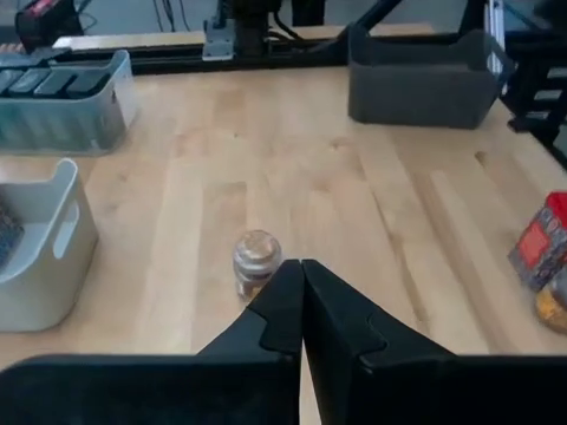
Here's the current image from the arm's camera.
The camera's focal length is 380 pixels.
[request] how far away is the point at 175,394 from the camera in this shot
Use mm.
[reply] Somewhere near 34mm.
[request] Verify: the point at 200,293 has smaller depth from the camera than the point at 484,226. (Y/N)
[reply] Y
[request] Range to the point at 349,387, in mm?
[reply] Roughly 65mm from the viewpoint.
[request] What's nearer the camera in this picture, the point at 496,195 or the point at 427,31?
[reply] The point at 496,195 is closer.
